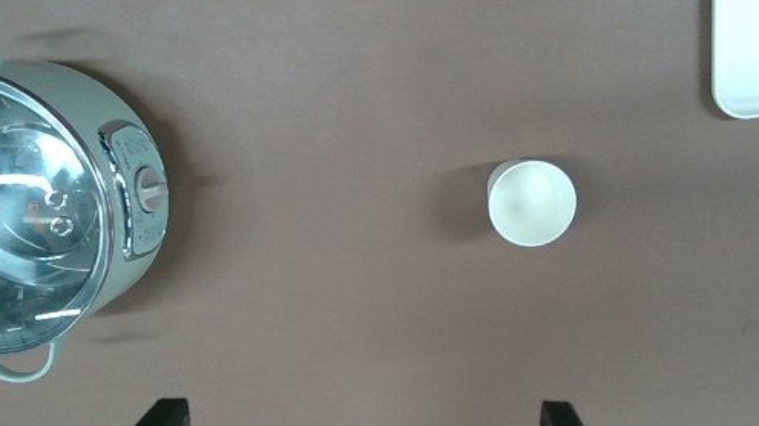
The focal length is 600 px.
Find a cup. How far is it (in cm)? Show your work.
Location: (531, 195)
Edges: (488, 203), (575, 203)
Apparent span = 575 − 488 = 87 px
True span ≈ 7.7 cm
Depth = focal length × true span / apparent span = 600 × 7.7 / 87 = 53.1 cm
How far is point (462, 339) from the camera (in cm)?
64.2
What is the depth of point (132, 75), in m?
0.583
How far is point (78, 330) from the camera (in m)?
0.643
